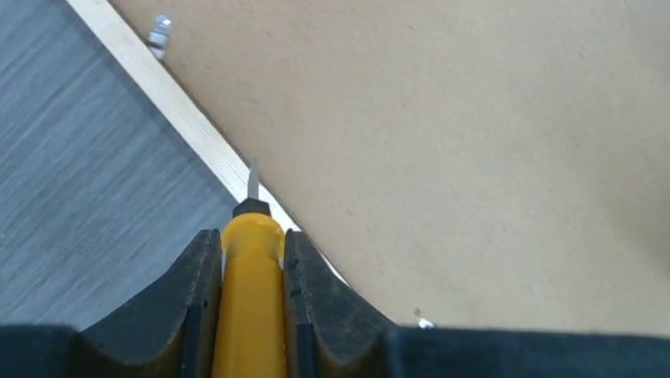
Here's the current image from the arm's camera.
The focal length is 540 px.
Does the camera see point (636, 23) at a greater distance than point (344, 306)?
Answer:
yes
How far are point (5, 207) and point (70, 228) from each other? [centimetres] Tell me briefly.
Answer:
From point (5, 207) to point (70, 228) it is 3.6 cm.
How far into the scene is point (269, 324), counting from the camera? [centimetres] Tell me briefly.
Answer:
From the lens, point (269, 324) is about 10.3 cm away.
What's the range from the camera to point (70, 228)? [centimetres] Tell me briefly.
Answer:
In this image, the depth of point (70, 228) is roughly 26.6 cm.
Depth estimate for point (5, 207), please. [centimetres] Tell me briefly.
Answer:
The distance from the camera to point (5, 207) is 26.2 cm.
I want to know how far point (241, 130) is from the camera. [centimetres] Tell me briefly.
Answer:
Point (241, 130) sits 26.1 cm from the camera.
